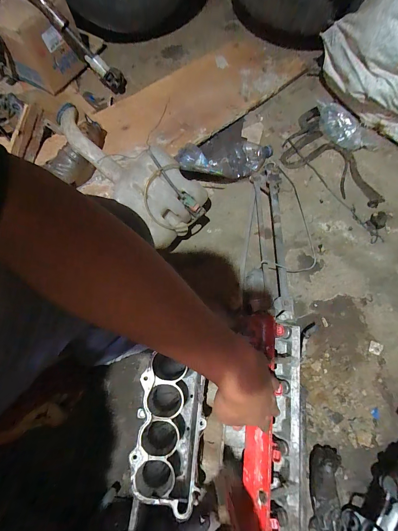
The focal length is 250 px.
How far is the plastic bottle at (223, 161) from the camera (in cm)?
73.6
